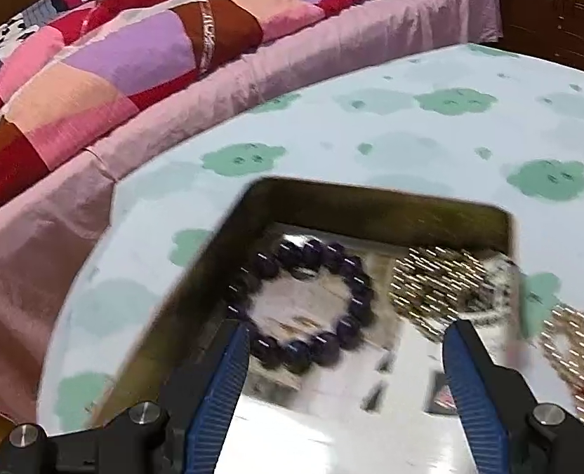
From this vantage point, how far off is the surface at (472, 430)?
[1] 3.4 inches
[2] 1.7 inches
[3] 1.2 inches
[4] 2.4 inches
1

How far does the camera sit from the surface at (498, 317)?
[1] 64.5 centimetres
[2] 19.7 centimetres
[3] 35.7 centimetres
2

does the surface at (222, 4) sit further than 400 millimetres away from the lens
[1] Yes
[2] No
1

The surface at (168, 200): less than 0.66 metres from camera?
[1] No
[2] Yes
2

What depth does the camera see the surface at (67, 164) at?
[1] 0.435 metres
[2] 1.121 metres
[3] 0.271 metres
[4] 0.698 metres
4

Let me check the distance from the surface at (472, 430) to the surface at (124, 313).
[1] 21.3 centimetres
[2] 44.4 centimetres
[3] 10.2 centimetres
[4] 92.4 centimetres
1

